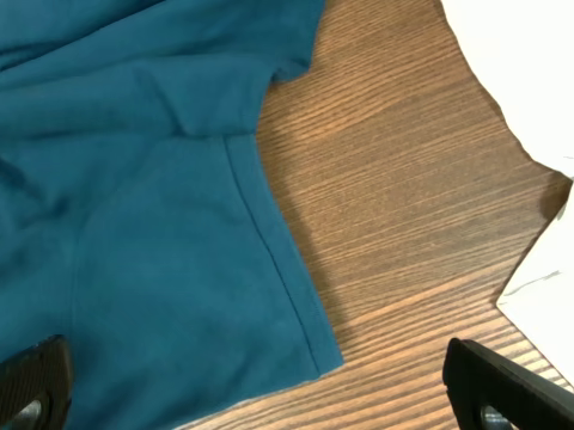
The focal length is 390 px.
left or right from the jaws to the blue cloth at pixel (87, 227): left
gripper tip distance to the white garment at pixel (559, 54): 27 centimetres
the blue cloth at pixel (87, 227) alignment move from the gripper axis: left by 13 centimetres, down by 5 centimetres
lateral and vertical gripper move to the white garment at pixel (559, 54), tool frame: right by 18 centimetres, up by 6 centimetres
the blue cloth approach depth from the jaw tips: 18 centimetres
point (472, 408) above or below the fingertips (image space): below
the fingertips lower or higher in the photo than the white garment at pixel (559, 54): lower
